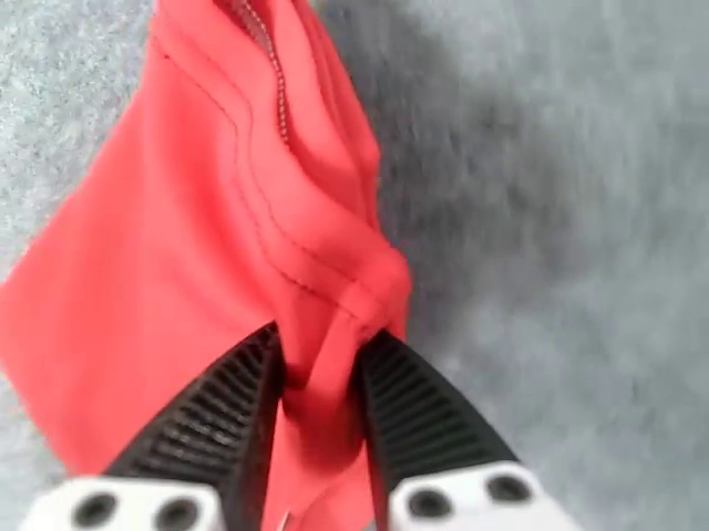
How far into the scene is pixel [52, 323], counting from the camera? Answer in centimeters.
Maybe 17.9 cm.
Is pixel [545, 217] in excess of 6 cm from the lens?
yes
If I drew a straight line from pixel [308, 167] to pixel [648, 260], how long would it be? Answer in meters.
Estimated: 0.088 m.
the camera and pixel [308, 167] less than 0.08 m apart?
no
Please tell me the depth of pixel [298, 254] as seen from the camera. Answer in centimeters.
Its depth is about 11.7 cm.
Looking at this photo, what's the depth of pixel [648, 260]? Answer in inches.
I'd estimate 5.0 in.
